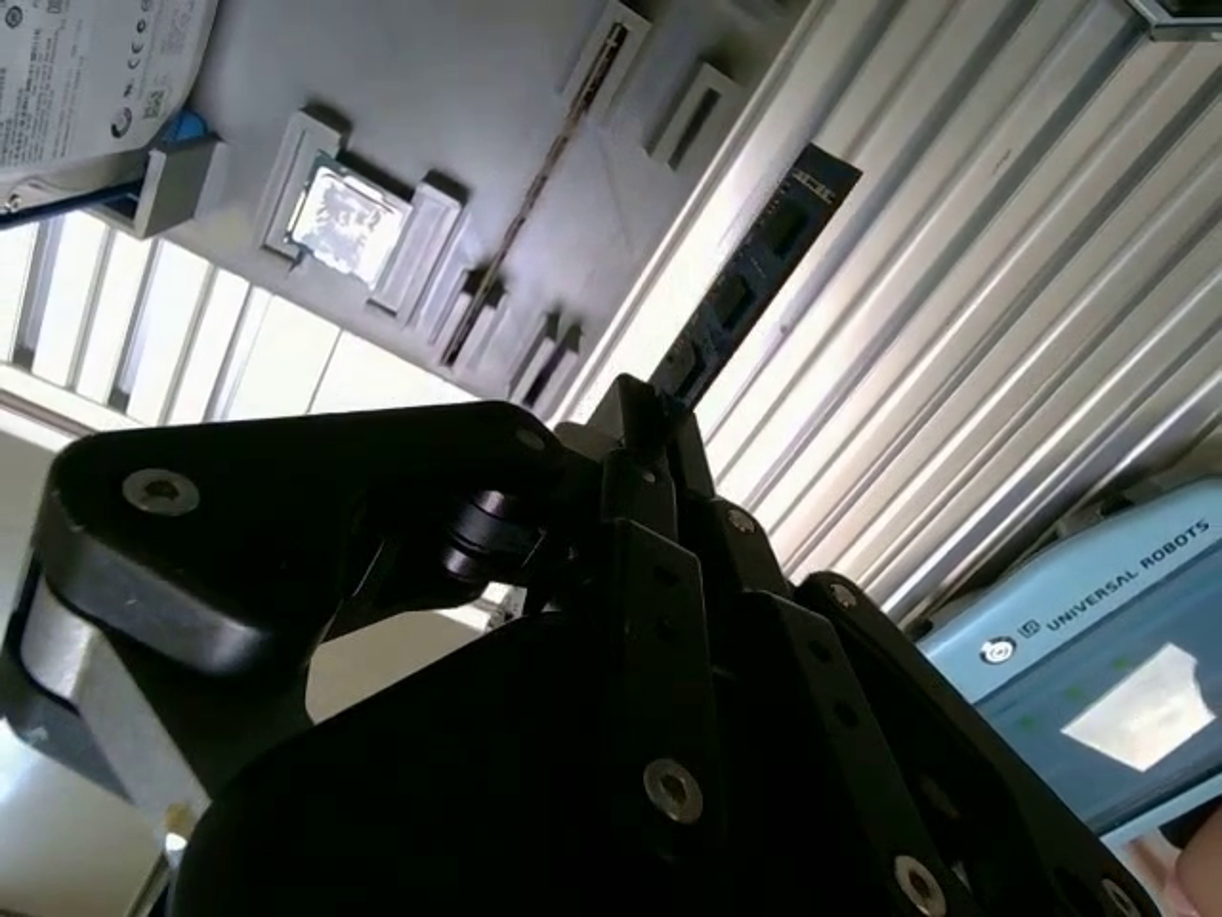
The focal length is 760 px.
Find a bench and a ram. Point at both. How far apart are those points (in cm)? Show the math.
Bench: at (993, 287), depth ≈ 31.1 cm
Ram: at (764, 258), depth ≈ 14.0 cm
Difference in the image plane ≈ 13.5 cm
Depth difference = 31.1 - 14.0 = 17.1 cm
Total distance = sqrt(difference in the image plane^2 + depth difference^2) = sqrt(13.5^2 + 17.1^2) = 21.8 cm
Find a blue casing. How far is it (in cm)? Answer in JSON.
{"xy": [1117, 652], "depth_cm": 36.6}
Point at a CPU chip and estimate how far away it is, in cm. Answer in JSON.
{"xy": [354, 214], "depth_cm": 27.7}
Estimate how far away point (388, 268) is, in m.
0.29
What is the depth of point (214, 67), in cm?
26.2
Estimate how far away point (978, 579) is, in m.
0.39
